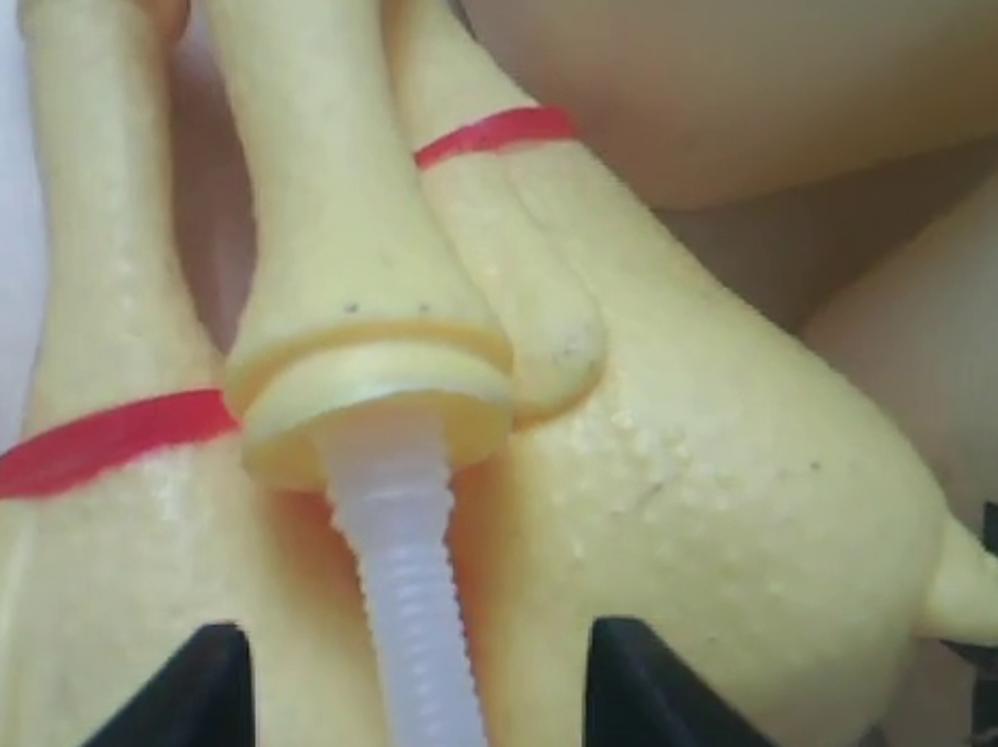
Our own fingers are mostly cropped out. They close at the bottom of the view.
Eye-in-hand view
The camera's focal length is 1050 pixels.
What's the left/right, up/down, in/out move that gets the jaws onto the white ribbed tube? 6mm left, 21mm up, 23mm forward.
